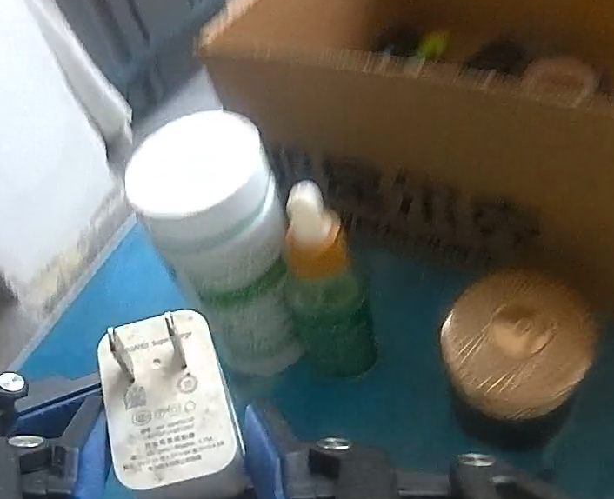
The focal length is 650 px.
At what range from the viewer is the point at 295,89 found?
0.940 feet

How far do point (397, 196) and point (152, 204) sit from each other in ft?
0.409

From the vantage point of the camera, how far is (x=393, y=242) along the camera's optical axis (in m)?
0.346

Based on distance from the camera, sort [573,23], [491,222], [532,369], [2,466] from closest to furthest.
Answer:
[2,466], [532,369], [491,222], [573,23]

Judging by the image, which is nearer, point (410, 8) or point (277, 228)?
point (277, 228)

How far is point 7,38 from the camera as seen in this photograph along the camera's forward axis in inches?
38.84

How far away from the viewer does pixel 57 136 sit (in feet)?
3.712

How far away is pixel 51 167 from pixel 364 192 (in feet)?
3.148

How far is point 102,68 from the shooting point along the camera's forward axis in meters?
1.235

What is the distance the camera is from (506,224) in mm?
288

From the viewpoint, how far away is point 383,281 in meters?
0.346

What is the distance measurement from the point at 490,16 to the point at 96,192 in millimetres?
971

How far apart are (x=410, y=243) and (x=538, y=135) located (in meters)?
0.112

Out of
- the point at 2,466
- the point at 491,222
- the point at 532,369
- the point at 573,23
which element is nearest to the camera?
the point at 2,466

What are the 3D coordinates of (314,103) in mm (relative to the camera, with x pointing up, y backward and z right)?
(66, -289, 4)

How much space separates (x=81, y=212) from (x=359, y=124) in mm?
1042

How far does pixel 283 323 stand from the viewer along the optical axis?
0.299 meters

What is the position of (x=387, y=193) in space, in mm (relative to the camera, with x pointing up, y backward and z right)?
(27, -314, 39)

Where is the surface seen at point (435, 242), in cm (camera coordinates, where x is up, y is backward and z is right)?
(0.4, -32.8, 6.6)

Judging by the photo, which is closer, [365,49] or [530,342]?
[530,342]

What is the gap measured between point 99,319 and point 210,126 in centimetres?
15.7

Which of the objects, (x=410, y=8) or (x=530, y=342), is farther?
(x=410, y=8)

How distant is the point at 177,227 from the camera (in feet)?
0.801
